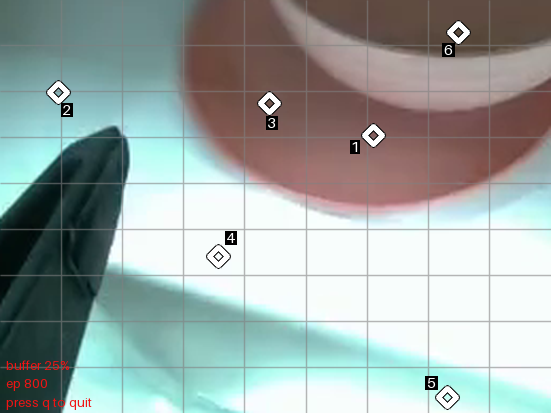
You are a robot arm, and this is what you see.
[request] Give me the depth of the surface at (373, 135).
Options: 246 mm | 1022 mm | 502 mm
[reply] 246 mm
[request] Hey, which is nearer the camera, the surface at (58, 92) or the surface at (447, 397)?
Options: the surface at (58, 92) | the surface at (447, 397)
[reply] the surface at (447, 397)
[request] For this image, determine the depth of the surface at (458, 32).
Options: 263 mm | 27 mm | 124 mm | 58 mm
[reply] 263 mm
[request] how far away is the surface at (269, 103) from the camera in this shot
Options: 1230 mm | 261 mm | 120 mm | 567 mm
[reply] 261 mm
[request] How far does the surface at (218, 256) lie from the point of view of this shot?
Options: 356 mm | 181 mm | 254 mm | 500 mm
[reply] 254 mm
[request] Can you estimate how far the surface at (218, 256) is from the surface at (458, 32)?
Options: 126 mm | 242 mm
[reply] 126 mm
